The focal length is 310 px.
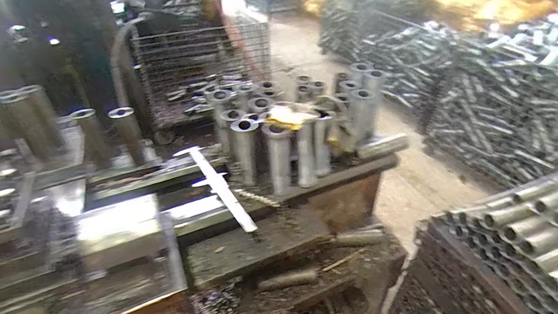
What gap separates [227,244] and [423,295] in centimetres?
78.3

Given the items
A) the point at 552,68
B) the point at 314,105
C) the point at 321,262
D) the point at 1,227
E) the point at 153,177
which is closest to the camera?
the point at 1,227

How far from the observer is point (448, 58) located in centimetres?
218.1

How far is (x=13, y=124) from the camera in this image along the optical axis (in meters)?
0.762

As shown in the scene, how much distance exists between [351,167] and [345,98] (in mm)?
196

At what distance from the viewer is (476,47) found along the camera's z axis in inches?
68.66

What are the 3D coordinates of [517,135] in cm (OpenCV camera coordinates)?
(126.8, -11.5, 163.3)

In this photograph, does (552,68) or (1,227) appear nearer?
(1,227)

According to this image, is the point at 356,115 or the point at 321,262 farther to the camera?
the point at 321,262

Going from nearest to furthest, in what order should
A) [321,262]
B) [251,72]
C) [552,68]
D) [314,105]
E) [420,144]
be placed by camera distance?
[314,105] < [321,262] < [552,68] < [420,144] < [251,72]

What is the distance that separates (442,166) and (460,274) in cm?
138.1

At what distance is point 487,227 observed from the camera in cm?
84.7

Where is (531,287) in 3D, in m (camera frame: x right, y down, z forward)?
(0.624, 0.324, 0.759)

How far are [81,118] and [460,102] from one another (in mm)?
1979

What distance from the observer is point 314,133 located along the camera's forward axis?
2.500 ft

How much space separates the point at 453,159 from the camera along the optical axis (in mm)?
2056

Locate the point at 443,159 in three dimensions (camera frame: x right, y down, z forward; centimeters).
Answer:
(114.2, 2.0, 213.3)

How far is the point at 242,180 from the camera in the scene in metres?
0.806

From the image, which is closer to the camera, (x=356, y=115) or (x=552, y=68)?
(x=356, y=115)

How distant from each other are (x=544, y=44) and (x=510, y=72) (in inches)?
10.27

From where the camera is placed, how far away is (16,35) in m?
1.984

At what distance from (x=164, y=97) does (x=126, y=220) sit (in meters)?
2.201

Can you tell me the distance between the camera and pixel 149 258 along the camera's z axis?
61.4cm
